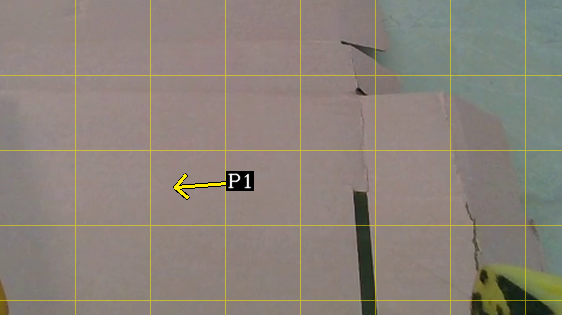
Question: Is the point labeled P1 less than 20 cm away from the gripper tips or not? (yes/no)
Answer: Yes

